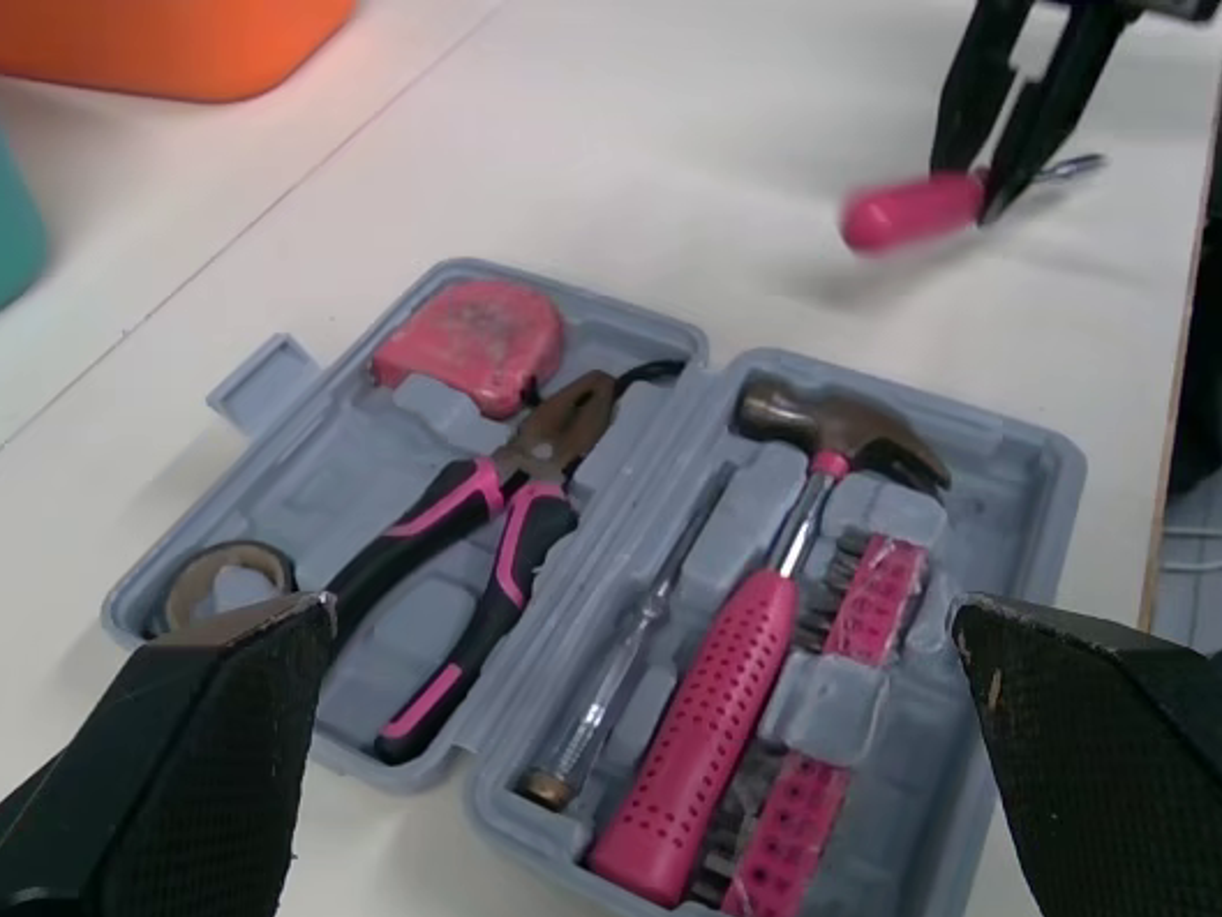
**Question:** In the wrist camera's frame, what's the left/right, up/down and forward/back translation from the pliers at pixel (520, 479) to the long pink handle at pixel (647, 844)? Answer in cm.
**Answer:** Right by 3.4 centimeters, down by 9.4 centimeters and back by 7.7 centimeters

**Question:** Is the long pink handle less broad than 4 centimeters?
**Answer:** Yep

